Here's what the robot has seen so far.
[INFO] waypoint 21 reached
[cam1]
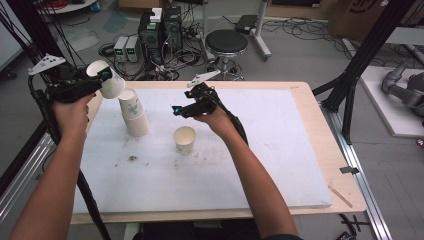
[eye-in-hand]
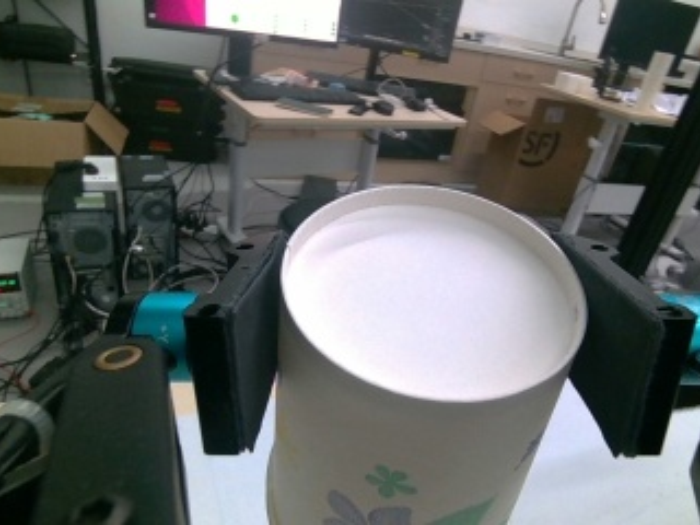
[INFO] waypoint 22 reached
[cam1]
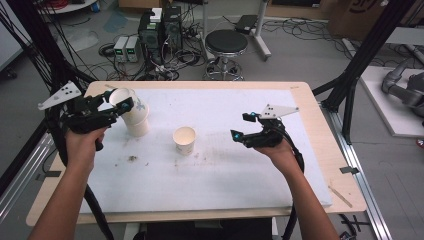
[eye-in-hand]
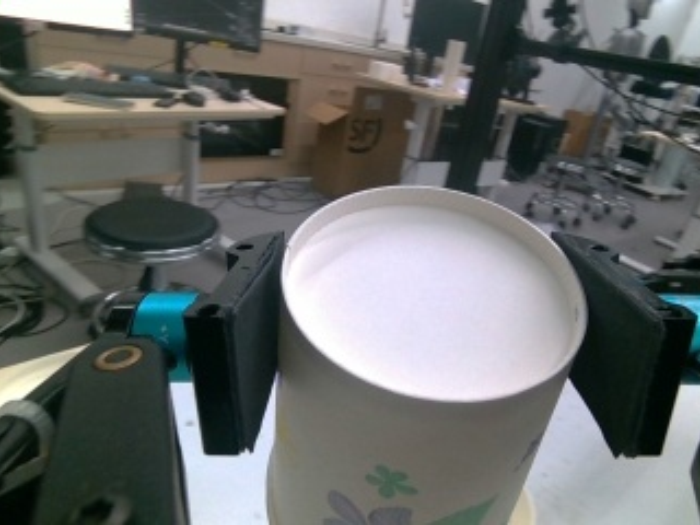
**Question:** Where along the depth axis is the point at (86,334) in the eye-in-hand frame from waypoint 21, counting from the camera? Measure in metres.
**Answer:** 1.38 m

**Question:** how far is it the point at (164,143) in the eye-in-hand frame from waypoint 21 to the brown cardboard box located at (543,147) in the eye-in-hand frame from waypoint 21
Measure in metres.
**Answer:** 2.06 m

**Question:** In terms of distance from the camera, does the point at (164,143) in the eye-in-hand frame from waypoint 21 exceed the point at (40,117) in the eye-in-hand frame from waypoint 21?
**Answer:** yes

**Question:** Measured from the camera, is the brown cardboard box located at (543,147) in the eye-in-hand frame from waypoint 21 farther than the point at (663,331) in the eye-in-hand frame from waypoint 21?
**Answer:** yes

